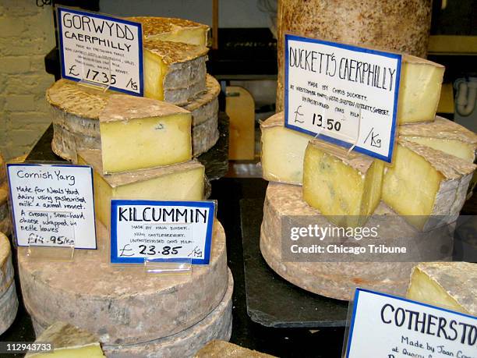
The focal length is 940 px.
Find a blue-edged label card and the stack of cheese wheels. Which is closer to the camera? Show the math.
Blue-edged label card: at (342, 93), depth ≈ 127.0 cm
Stack of cheese wheels: at (160, 84), depth ≈ 148.4 cm
Depths: 127.0 < 148.4
Closer: blue-edged label card
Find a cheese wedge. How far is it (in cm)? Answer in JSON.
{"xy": [143, 184], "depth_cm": 124.5}
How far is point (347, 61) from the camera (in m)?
1.242
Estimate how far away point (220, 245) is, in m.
1.248
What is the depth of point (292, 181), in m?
1.401
